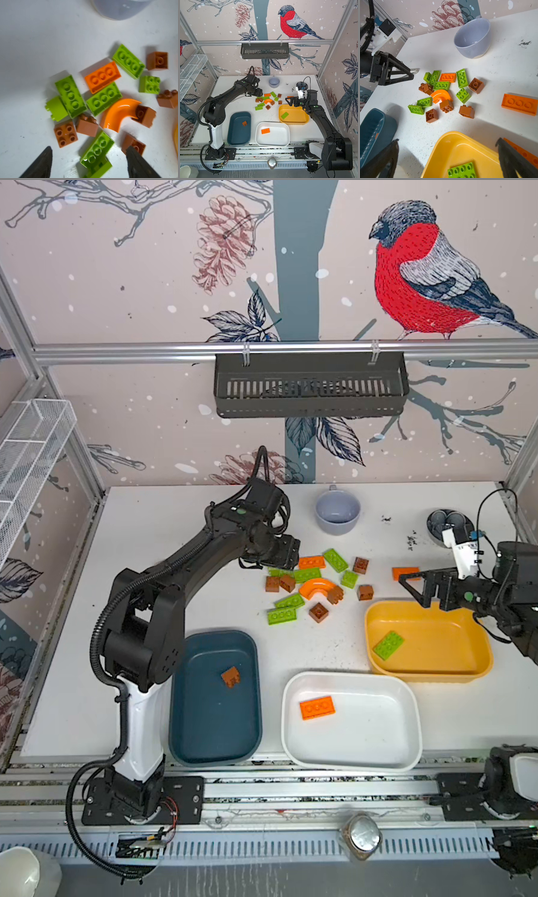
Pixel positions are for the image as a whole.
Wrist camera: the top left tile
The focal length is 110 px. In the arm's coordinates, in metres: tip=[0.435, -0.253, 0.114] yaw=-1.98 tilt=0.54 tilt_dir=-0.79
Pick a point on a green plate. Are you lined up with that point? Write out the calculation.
Green plate: at (97, 148)
Spot straight below the gripper: (78, 128)
Gap right in the picture ≈ 0.038 m
Gap up in the picture ≈ -0.045 m
Picture right, in the arm's axes = (cos(yaw), sin(yaw)) = (cos(-1.98), sin(-1.98)) = (-0.398, -0.917)
Picture up, in the arm's axes = (-sin(yaw), cos(yaw)) = (0.917, -0.398)
Move = gap right * picture right + gap up * picture up = 0.038 * (-0.398, -0.917) + (-0.045) * (0.917, -0.398) = (-0.056, -0.017) m
Target = tip + move = (0.435, -0.253) + (-0.056, -0.017) = (0.379, -0.270) m
Distance to move = sqrt((-0.056)^2 + (-0.017)^2) = 0.059 m
Lined up (within 0.02 m)? 0.059 >= 0.02, so no
